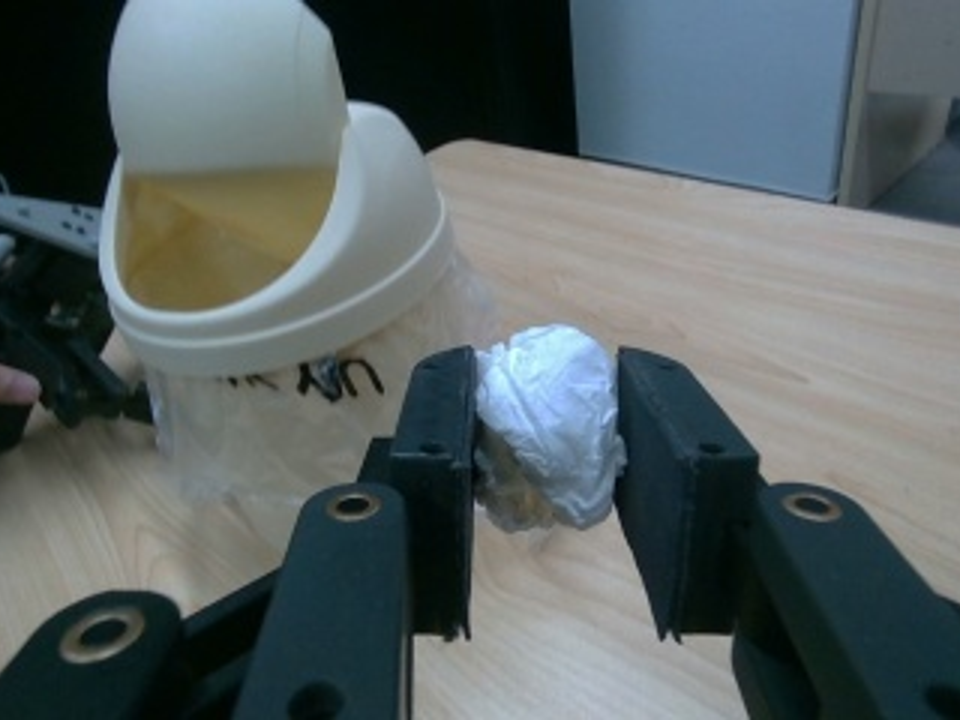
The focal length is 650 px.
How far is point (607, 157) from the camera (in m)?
1.913
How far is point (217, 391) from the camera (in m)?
0.226
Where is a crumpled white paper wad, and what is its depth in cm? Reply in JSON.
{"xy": [547, 418], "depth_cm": 9.2}
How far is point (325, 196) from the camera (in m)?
0.227
